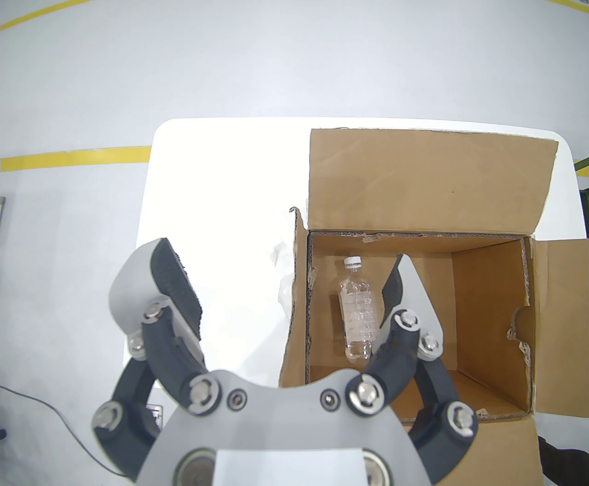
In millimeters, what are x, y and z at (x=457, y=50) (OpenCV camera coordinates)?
(1012, -1146, 1171)

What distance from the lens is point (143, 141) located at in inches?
46.15

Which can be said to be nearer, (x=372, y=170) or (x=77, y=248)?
(x=372, y=170)

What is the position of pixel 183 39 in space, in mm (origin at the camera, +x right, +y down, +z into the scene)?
(-636, -1263, 1261)

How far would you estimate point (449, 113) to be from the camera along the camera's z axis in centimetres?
112.0

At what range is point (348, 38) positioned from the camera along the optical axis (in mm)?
1207

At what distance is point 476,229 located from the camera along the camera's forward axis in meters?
0.268

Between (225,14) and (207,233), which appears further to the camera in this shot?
(225,14)

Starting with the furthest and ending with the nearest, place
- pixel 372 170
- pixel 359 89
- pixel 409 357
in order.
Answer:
pixel 359 89 → pixel 372 170 → pixel 409 357

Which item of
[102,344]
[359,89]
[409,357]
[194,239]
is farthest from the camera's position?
[359,89]

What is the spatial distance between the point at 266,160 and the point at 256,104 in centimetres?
90.8

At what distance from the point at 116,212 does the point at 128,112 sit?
604mm

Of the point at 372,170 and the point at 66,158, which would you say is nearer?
the point at 372,170

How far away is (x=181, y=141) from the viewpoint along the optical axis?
0.498 m

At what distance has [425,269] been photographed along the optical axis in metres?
0.427

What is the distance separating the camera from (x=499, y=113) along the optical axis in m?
1.110

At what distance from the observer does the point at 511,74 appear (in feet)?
3.739

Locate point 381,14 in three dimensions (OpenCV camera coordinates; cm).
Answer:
(58.0, -140.1, 122.4)

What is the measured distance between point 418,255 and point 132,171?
137.5 centimetres

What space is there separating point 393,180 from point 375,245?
0.125m

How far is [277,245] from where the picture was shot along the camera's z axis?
0.453 metres

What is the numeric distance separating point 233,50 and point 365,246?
4.900 ft

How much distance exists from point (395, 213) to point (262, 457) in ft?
0.919
